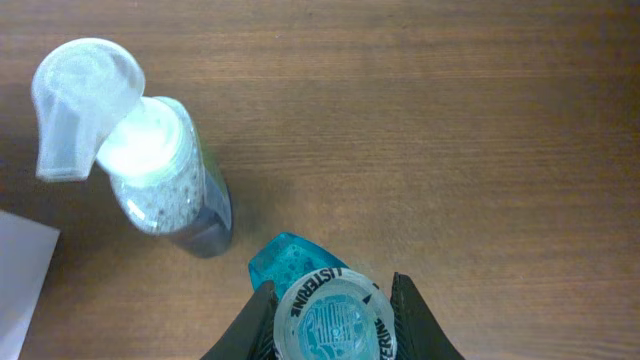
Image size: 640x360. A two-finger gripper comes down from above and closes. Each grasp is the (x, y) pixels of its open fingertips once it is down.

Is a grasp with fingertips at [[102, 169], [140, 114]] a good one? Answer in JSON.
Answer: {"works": false, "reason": "too_narrow"}

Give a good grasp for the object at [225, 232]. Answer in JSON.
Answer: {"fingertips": [[36, 151], [200, 110]]}

